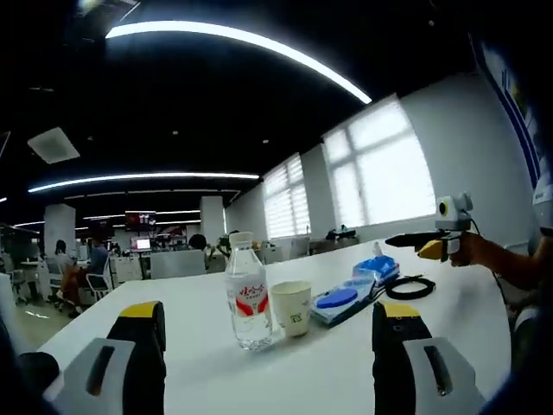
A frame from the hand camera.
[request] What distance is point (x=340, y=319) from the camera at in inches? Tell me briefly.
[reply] 11.2 inches, roughly.
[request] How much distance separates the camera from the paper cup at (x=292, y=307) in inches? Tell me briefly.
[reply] Roughly 10.0 inches from the viewpoint.
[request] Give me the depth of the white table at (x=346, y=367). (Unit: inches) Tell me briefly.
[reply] 5.9 inches, roughly.
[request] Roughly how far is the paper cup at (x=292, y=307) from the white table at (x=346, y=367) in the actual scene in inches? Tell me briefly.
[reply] Approximately 5.0 inches.
